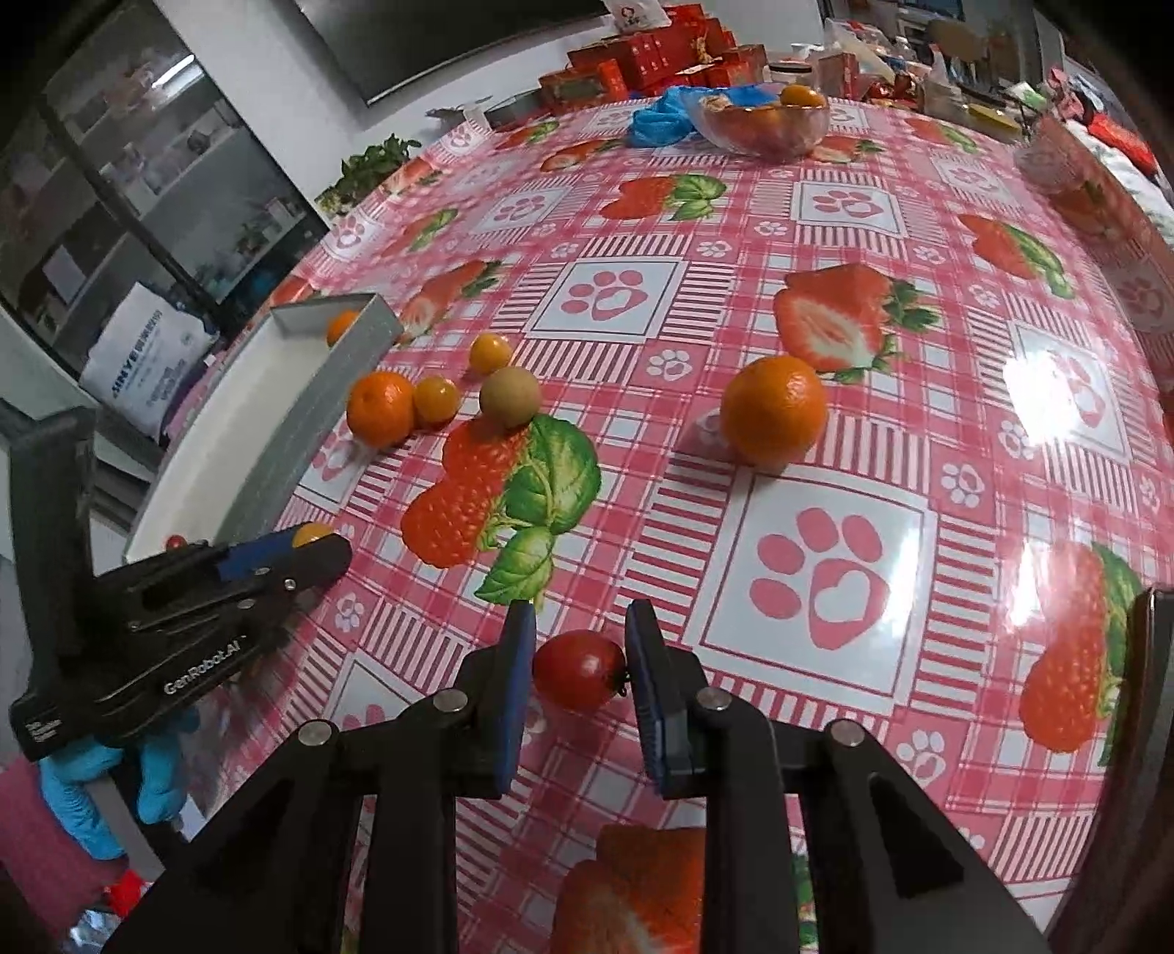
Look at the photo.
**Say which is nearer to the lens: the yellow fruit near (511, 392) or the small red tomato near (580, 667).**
the small red tomato

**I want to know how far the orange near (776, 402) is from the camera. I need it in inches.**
4.9 inches

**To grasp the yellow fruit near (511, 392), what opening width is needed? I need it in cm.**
2.6 centimeters

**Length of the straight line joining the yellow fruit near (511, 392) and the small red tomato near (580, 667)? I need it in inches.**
4.6 inches

